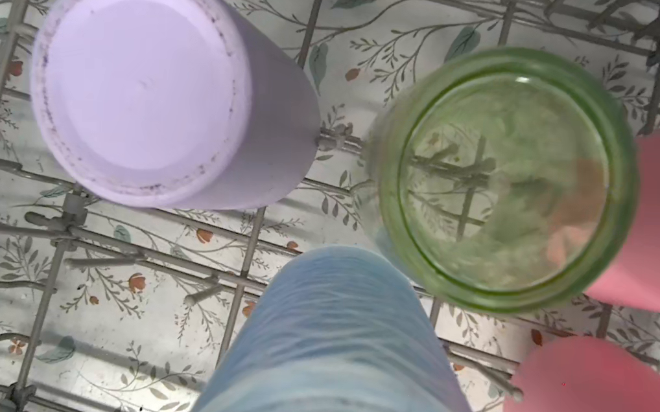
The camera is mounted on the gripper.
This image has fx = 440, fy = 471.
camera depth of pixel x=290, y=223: 283mm.
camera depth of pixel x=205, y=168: 118mm.
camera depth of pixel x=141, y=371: 281mm.
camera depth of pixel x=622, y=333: 271mm.
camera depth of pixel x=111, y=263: 286mm.
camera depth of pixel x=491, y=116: 103mm.
